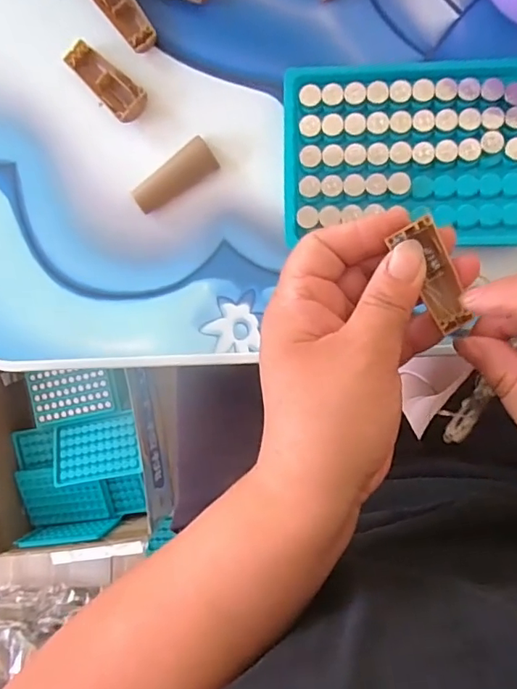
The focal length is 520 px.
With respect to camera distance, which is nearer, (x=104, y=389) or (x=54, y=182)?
(x=54, y=182)

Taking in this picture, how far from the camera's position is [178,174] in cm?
28.4

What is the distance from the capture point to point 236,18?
0.294m

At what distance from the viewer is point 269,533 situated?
199 millimetres

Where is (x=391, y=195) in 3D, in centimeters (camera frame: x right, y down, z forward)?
(6.9, -7.7, 27.0)

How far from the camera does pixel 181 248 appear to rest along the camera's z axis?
292mm

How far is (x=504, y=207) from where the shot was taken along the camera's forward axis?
0.875ft

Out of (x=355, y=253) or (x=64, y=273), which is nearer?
(x=355, y=253)

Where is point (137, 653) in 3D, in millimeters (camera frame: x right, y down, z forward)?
(-50, 128, 211)

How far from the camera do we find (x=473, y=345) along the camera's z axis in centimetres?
22.3

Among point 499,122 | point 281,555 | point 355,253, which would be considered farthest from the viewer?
point 499,122

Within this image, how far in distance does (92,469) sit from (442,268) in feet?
2.192

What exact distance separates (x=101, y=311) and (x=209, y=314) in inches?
2.40

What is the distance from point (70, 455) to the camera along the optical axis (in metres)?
0.761

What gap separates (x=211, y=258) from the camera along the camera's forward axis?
0.954 feet

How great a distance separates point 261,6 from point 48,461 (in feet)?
2.240

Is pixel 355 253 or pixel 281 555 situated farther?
pixel 355 253

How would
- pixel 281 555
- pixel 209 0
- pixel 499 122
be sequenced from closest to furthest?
pixel 281 555, pixel 499 122, pixel 209 0

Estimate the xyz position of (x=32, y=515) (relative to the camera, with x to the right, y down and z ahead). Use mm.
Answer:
(-335, 255, 764)

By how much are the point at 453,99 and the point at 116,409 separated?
631mm

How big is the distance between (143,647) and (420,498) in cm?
17.6

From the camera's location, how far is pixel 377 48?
0.285 metres

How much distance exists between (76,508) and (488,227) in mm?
707
